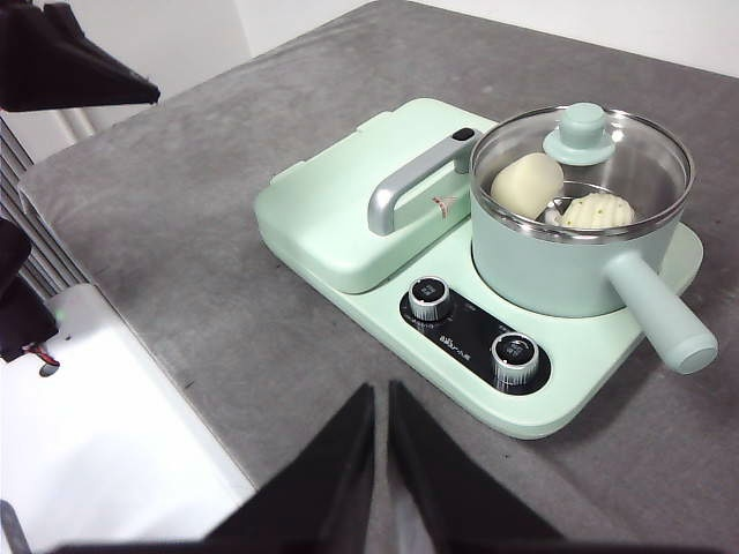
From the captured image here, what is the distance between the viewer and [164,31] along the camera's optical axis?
4.751 ft

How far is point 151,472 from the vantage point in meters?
0.421

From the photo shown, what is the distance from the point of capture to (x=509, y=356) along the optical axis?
0.369 metres

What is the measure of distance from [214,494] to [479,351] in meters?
0.231

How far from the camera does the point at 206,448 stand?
43.0 cm

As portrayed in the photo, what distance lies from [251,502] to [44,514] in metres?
0.441

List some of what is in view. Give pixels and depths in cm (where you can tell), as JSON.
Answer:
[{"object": "glass lid", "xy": [583, 162]}, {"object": "smooth bun", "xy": [528, 184], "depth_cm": 41.6}, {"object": "pleated bun", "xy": [597, 210], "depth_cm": 38.1}]

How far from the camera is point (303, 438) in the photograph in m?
0.425

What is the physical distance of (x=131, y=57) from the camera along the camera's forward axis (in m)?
1.443

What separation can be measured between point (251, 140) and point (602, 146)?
52.5cm

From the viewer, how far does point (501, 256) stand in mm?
399

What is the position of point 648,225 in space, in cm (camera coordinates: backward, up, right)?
(-34.7, 3.3, 17.9)

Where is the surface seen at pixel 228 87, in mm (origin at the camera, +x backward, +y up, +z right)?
(-880, 318, -254)

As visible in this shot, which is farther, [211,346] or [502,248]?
[211,346]

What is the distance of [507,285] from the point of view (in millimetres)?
414

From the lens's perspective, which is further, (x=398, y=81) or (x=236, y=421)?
(x=398, y=81)

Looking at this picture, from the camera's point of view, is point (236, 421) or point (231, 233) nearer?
point (236, 421)

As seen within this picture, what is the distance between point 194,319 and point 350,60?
56.4 centimetres
